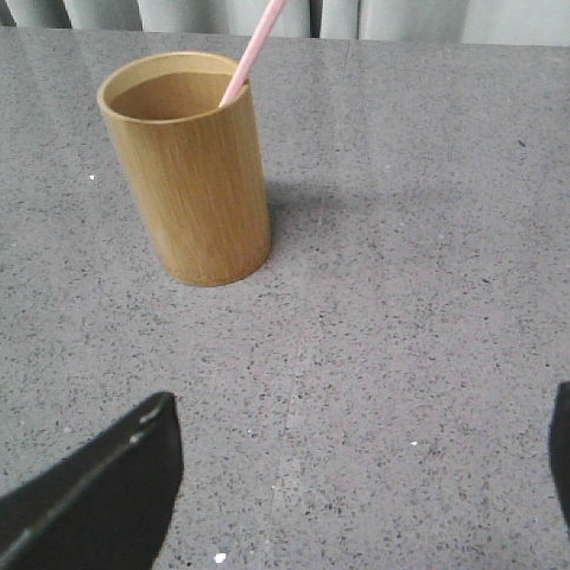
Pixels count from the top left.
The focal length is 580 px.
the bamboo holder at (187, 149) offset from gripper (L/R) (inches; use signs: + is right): -3.9
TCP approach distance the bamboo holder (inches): 8.5
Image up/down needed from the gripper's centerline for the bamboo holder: up
